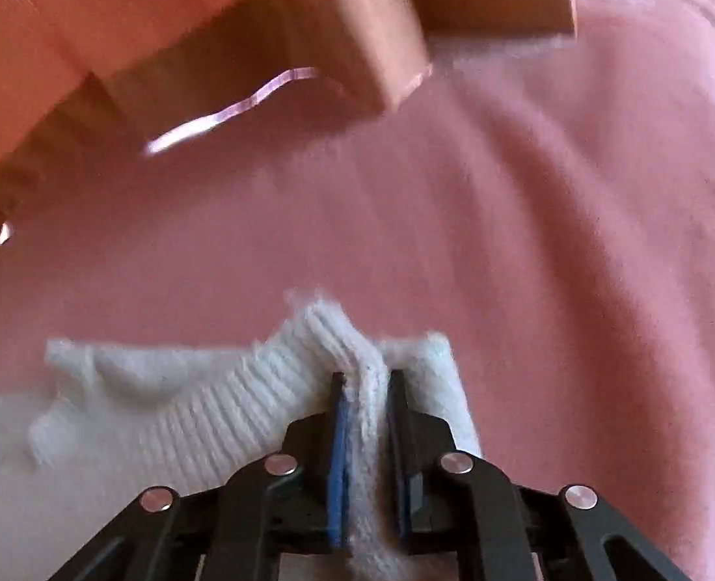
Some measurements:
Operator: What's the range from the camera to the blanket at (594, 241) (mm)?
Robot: approx. 133mm
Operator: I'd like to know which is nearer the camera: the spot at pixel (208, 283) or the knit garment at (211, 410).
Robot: the knit garment at (211, 410)
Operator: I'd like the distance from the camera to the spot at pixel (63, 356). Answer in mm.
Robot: approx. 188mm
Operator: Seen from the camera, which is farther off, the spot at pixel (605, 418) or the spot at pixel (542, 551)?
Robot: the spot at pixel (605, 418)
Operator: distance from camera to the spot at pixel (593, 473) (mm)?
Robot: approx. 100mm
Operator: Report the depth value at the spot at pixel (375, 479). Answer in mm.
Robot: approx. 100mm
